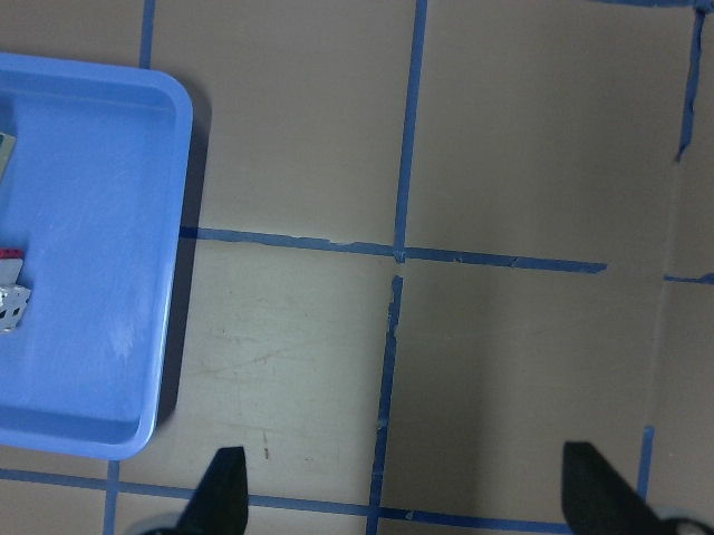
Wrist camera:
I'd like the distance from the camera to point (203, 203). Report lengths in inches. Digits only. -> 18.1
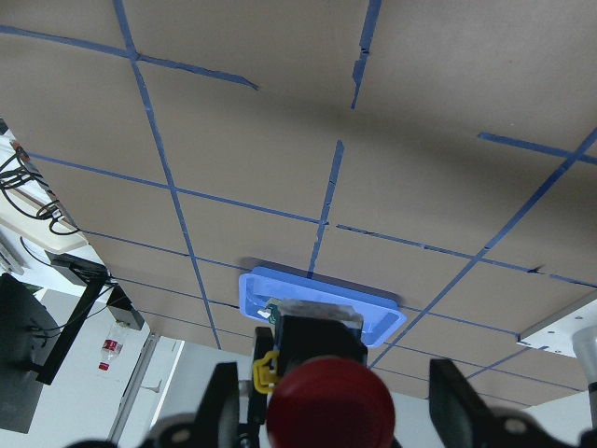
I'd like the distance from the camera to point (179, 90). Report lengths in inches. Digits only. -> 19.2
